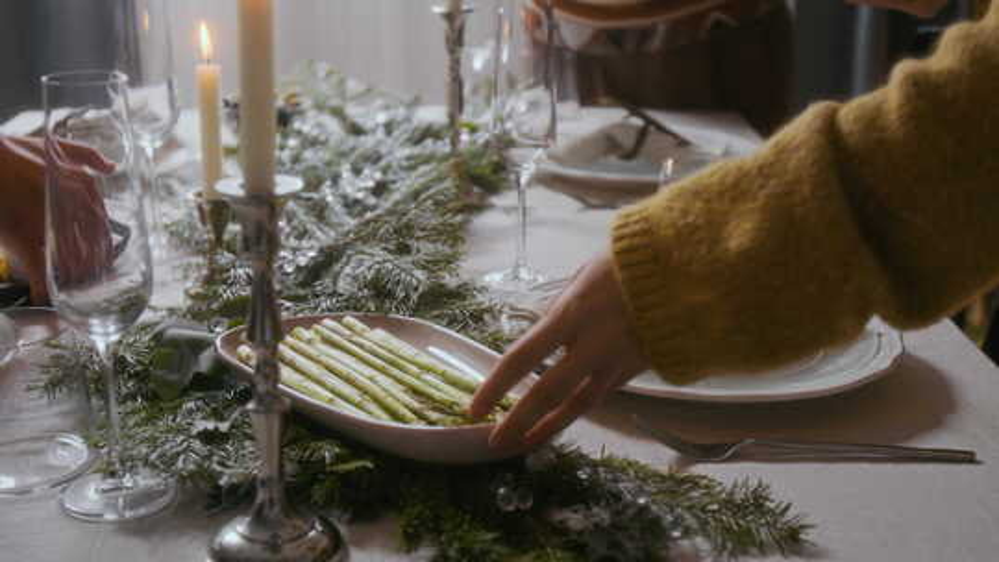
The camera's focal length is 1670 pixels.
Please tell me the depth of the spot at (752, 411) as seen from the camera. Answer in m. Answer: 1.022 metres
Find the distance between the wine glass at (98, 261) and the camera. Answer in m. Answer: 0.876 metres
Answer this for the image: the lit candle at (209, 117) closer to the camera than the silver fork? Write 1 for yes and 0 for no. Answer: 0
If I drew a straight line from the knitted cuff at (648, 294) to the lit candle at (209, 117), how long would it be? Answer in m. Answer: 0.532 metres
